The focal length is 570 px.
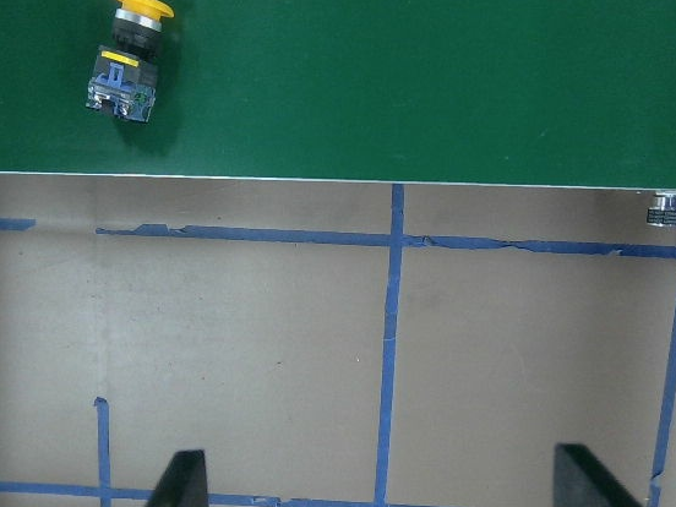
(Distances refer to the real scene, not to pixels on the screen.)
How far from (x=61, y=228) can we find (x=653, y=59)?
17.93 inches

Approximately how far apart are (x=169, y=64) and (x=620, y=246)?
369 mm

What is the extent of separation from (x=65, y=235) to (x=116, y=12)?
19.6 centimetres

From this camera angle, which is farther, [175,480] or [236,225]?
[236,225]

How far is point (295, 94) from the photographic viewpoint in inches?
14.89

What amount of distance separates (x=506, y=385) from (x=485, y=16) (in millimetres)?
291

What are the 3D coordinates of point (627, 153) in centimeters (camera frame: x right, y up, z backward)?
(19.2, 6.6, -37.8)

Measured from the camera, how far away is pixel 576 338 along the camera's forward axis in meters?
0.47

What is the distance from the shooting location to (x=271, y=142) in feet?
1.25

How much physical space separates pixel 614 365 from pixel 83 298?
44.7 cm

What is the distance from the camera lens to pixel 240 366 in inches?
18.96

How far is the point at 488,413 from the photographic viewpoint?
484 millimetres

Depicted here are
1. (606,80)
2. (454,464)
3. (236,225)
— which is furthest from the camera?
(454,464)

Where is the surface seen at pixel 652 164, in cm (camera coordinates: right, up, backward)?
(20.9, 5.9, -37.9)

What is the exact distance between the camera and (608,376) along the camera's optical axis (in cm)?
47.7

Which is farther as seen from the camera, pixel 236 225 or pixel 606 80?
pixel 236 225

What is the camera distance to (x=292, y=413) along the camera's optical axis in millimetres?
488

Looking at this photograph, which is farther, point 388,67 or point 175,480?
point 388,67

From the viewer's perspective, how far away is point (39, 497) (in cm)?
50.3

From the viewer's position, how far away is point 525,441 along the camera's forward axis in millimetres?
488

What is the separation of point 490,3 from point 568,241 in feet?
0.65

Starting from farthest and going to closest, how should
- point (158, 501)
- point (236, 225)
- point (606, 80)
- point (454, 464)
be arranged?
point (454, 464) → point (236, 225) → point (606, 80) → point (158, 501)

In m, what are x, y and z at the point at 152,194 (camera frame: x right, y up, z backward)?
(-0.150, 0.048, -0.460)
